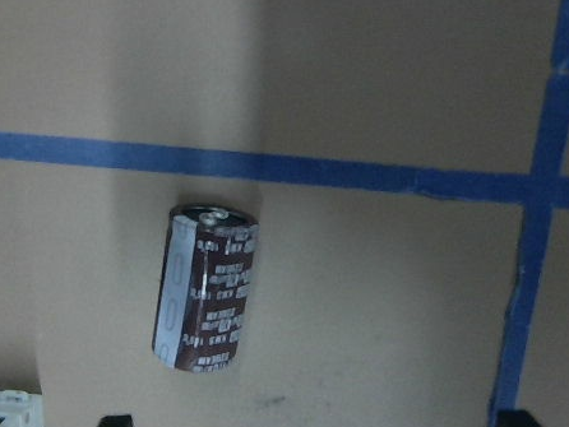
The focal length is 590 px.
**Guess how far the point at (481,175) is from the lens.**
20.3 centimetres

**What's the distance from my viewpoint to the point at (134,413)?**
23.3 centimetres

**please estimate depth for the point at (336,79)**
19.8 centimetres

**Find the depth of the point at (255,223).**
19.9 centimetres

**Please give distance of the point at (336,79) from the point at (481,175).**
5.9 centimetres

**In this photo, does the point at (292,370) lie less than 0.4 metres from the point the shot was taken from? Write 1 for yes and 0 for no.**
1

